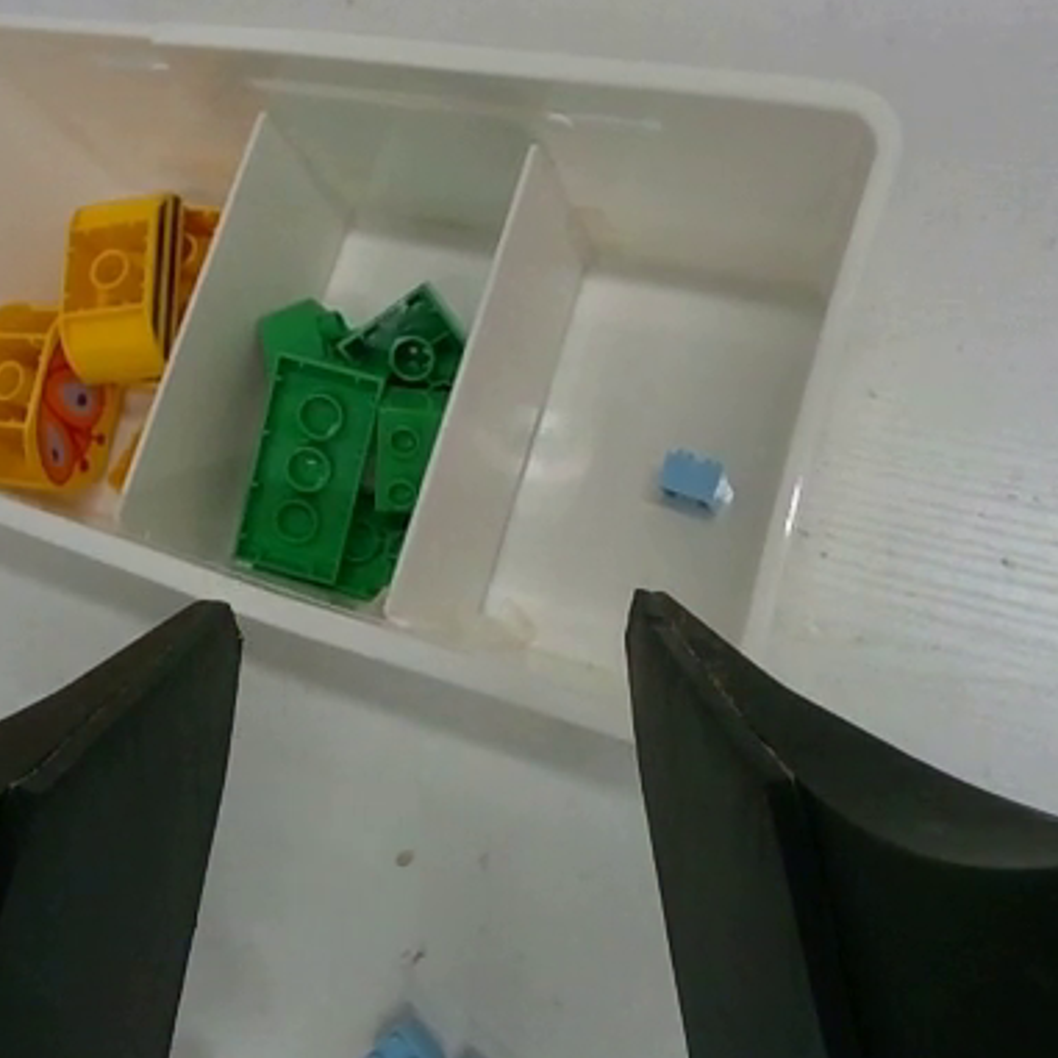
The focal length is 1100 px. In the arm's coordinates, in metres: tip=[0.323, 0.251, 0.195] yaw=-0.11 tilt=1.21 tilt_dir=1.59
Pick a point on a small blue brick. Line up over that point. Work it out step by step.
Small blue brick: pixel (404, 1056)
Where the gripper would land: (576, 686)
Offset right in the image ≈ -0.076 m
Offset up in the image ≈ -0.086 m
Image right, in the arm's axes = (cos(yaw), sin(yaw)) = (cos(-0.11), sin(-0.11)) = (0.994, -0.110)
Image up, in the arm's axes = (-sin(yaw), cos(yaw)) = (0.110, 0.994)
Move = offset right × image right + offset up × image up = -0.076 × (0.994, -0.110) + (-0.086) × (0.110, 0.994) = (-0.085, -0.077) m
Goal = tip + move = (0.323, 0.251) + (-0.085, -0.077) = (0.238, 0.174) m
Distance to move = √((-0.085)² + (-0.077)²) = 0.115 m
Already lined up (within 0.02 m)? 0.115 ≥ 0.02, so no
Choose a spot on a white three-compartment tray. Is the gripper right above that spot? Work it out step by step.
White three-compartment tray: pixel (645, 234)
Where the gripper would land: (576, 686)
Offset right in the image ≈ 0.008 m
Offset up in the image ≈ 0.133 m
Image right, in the arm's axes = (cos(yaw), sin(yaw)) = (cos(-0.11), sin(-0.11)) = (0.994, -0.110)
Image up, in the arm's axes = (-sin(yaw), cos(yaw)) = (0.110, 0.994)
Move = offset right × image right + offset up × image up = 0.008 × (0.994, -0.110) + 0.133 × (0.110, 0.994) = (0.023, 0.131) m
Goal = tip + move = (0.323, 0.251) + (0.023, 0.131) = (0.346, 0.382) m
Distance to move = √(0.023² + 0.131²) = 0.133 m
Lined up (within 0.02 m)? 0.133 ≥ 0.02, so no
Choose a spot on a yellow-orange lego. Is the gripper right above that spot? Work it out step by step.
Yellow-orange lego: pixel (34, 429)
Where the gripper would land: (576, 686)
Offset right in the image ≈ -0.185 m
Offset up in the image ≈ 0.095 m
Image right, in the arm's axes = (cos(yaw), sin(yaw)) = (cos(-0.11), sin(-0.11)) = (0.994, -0.110)
Image up, in the arm's axes = (-sin(yaw), cos(yaw)) = (0.110, 0.994)
Move = offset right × image right + offset up × image up = -0.185 × (0.994, -0.110) + 0.095 × (0.110, 0.994) = (-0.173, 0.115) m
Goal = tip + move = (0.323, 0.251) + (-0.173, 0.115) = (0.150, 0.366) m
Distance to move = √((-0.173)² + 0.115²) = 0.208 m
Lined up (within 0.02 m)? 0.208 ≥ 0.02, so no
